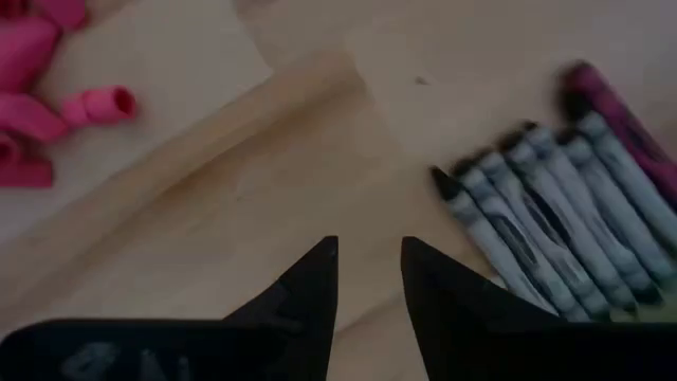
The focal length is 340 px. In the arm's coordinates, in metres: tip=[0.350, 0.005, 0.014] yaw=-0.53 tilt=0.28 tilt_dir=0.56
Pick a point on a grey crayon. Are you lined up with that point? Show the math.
Grey crayon: pixel (520, 155)
Going straight down, the gripper lands at: (362, 240)
Error right in the image ≈ 0.055 m
Error up in the image ≈ 0.031 m
Image right, in the arm's axes = (cos(yaw), sin(yaw)) = (cos(-0.53), sin(-0.53)) = (0.863, -0.506)
Image up, in the arm's axes = (-sin(yaw), cos(yaw)) = (0.506, 0.863)
Move = error right * image right + error up * image up = 0.055 * (0.863, -0.506) + 0.031 * (0.506, 0.863) = (0.063, -0.001) m
Goal = tip + move = (0.350, 0.005) + (0.063, -0.001) = (0.413, 0.004) m
Length of the move = sqrt(0.063^2 + (-0.001)^2) = 0.063 m
Lined up (within 0.02 m)? 0.063 >= 0.02, so no
